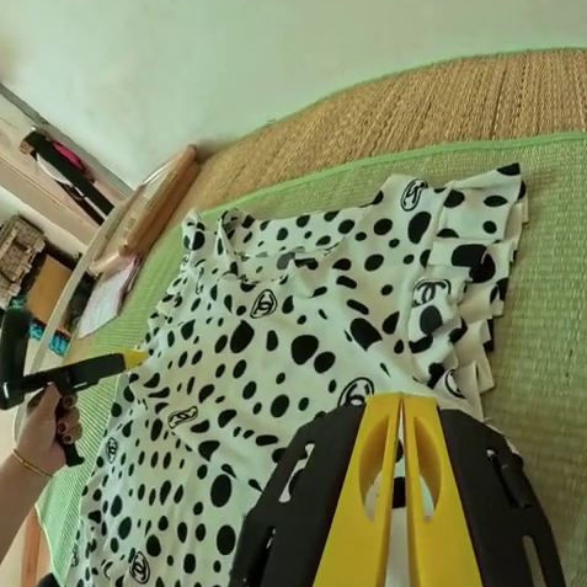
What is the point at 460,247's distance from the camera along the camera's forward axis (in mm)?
268

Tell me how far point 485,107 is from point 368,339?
1.147 ft

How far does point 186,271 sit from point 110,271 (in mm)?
504

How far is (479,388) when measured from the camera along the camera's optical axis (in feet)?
0.647

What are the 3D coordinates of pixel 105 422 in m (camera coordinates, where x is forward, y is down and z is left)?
(0.593, 0.207, 0.367)

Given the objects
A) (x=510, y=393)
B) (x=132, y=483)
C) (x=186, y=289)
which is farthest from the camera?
(x=186, y=289)

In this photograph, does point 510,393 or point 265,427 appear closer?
point 510,393

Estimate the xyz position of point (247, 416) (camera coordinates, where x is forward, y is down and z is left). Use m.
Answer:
(0.326, 0.115, 0.048)

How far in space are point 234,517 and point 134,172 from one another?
1.321 m

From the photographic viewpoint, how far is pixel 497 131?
0.344m

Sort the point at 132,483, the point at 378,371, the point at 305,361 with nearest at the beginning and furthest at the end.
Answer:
the point at 378,371
the point at 305,361
the point at 132,483

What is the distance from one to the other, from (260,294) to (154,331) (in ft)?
0.875

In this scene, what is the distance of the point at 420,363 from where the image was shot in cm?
23.3

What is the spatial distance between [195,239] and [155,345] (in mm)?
191

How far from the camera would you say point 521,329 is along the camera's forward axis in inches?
7.97

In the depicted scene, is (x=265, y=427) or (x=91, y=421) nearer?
(x=265, y=427)

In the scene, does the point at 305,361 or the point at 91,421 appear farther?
the point at 91,421

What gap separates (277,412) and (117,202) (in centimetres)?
135.7

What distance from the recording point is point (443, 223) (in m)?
0.290

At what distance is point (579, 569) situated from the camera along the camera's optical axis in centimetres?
9.4

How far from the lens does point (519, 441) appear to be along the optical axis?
0.524ft

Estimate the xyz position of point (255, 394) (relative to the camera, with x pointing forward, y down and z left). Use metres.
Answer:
(0.340, 0.097, 0.040)

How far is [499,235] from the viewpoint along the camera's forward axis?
0.254 metres
